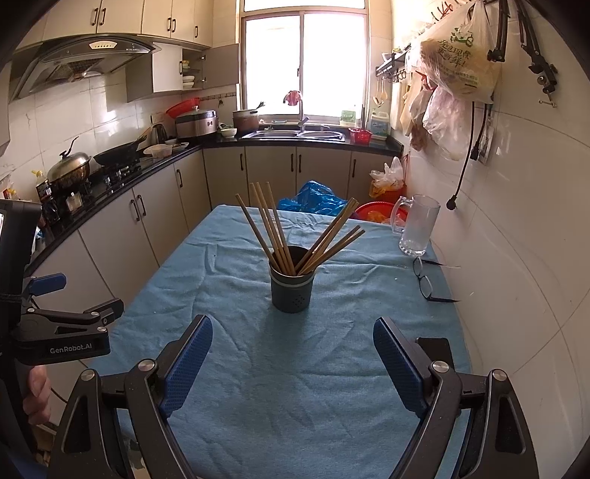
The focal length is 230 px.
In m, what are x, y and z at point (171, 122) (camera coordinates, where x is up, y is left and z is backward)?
(1.072, 1.100, -1.671)

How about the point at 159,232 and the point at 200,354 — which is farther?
the point at 159,232

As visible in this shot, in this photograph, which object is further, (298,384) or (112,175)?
(112,175)

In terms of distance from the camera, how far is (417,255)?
1.833ft

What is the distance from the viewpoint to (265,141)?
147.3cm

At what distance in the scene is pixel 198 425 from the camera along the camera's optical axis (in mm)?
222

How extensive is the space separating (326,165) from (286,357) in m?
1.369

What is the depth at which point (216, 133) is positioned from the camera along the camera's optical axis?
5.418ft

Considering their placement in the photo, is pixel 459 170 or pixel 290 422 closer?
pixel 290 422

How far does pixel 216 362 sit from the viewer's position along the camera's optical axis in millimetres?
318

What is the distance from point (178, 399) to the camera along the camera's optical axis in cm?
6.8

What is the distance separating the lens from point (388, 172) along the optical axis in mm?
1192

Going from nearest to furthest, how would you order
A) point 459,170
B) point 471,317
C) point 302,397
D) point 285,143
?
point 302,397, point 471,317, point 459,170, point 285,143

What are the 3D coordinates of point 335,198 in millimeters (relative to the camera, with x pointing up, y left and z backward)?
(181, -175, -989)

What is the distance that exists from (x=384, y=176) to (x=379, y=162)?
9.32 inches

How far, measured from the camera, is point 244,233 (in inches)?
24.65

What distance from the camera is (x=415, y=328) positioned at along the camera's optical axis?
0.376m

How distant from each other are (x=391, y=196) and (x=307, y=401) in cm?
123.9

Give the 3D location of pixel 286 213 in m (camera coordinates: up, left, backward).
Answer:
(0.080, 0.026, -0.719)

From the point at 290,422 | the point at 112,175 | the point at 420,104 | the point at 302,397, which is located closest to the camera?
the point at 290,422

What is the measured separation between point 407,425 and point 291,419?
0.175 meters

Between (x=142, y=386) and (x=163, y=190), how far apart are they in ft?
4.651

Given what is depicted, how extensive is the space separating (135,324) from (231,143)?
4.763 ft
